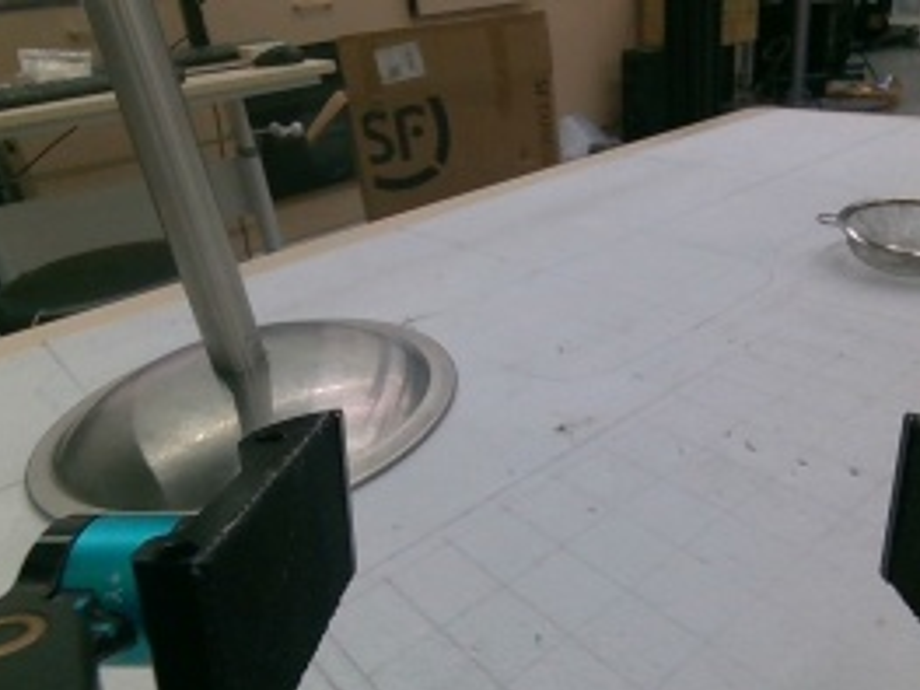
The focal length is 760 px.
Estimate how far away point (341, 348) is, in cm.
31.1
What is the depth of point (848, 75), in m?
4.131
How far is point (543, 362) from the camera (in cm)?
29.0
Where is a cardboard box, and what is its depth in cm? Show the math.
Location: (449, 92)
Opposite edges: (354, 128), (551, 98)
Size in the image = √((551 - 354)² + (128 - 98)²) = 199 px
Real size ≈ 49.9 cm
Depth = focal length × real size / size in the image = 760 × 49.9 / 199 = 190.6 cm
